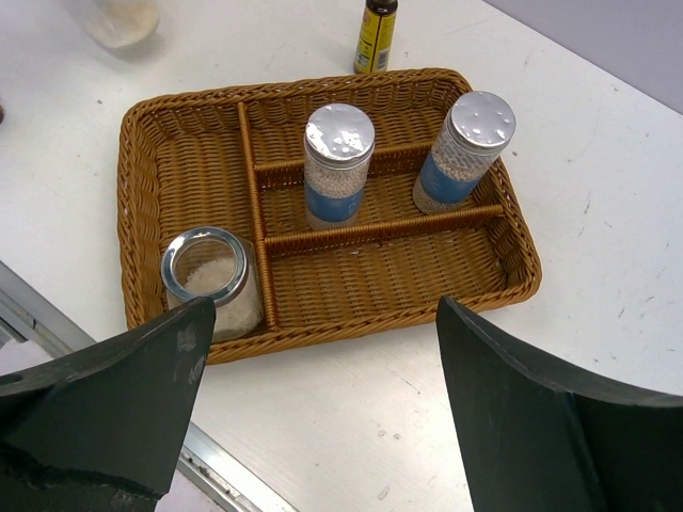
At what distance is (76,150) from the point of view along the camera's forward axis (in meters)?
0.491

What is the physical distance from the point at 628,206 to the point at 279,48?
0.503m

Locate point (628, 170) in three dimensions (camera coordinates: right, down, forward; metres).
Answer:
(0.376, -0.121, 0.544)

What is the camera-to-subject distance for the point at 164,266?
0.337 metres

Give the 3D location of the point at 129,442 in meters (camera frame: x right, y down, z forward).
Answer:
(-0.048, 0.041, 0.094)

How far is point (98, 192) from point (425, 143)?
37.4 centimetres

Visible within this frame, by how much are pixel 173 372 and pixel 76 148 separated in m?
0.490

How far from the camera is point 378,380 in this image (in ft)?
1.399

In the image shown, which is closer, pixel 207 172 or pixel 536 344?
pixel 536 344

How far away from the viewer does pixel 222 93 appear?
45.9cm

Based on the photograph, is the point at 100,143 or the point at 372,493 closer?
the point at 372,493

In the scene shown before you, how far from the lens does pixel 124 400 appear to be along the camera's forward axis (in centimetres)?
9.1

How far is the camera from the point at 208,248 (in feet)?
1.146

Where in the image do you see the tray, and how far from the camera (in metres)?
[140,213], 0.419 metres

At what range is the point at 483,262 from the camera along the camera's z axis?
47.3cm

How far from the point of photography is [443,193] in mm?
432

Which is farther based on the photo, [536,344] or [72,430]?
[536,344]

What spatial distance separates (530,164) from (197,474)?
51.8 cm
